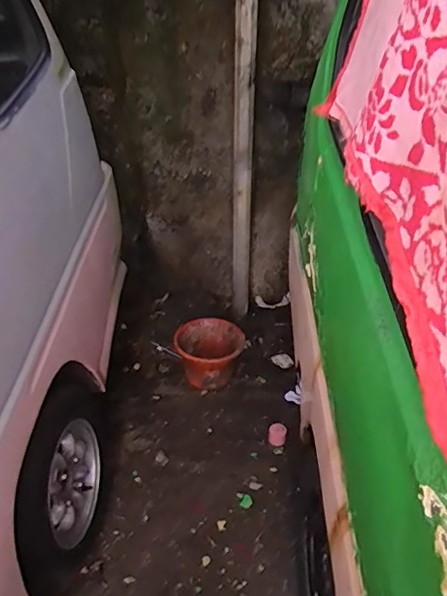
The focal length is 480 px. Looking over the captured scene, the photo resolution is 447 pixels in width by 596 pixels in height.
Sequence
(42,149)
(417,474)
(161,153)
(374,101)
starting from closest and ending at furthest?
(417,474)
(374,101)
(42,149)
(161,153)

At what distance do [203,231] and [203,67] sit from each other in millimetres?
637

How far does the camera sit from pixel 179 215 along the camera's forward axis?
1.996m

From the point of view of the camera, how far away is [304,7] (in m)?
1.556

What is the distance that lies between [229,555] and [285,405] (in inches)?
22.27

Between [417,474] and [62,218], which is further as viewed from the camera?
[62,218]

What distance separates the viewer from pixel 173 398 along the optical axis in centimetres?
186.8

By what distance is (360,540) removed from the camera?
25.53 inches

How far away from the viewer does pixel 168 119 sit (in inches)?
69.49

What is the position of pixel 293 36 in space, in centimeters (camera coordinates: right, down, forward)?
(23.4, -87.0, 160.9)

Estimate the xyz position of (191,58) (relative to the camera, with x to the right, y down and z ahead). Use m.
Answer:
(-0.109, -0.808, 1.637)

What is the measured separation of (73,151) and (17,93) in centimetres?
27.1

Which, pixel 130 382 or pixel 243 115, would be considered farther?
pixel 130 382

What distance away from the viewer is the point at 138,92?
1.671 meters

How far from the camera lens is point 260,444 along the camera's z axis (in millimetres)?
1669

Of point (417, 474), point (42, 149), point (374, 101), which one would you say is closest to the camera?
point (417, 474)

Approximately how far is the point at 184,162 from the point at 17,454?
1.287m

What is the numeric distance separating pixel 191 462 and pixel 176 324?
2.094 ft

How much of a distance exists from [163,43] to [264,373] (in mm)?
1258

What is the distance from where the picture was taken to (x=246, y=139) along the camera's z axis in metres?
1.734

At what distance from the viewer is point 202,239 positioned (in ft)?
6.782

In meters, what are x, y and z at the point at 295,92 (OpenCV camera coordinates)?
(0.258, -0.733, 1.719)

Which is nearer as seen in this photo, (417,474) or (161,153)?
(417,474)
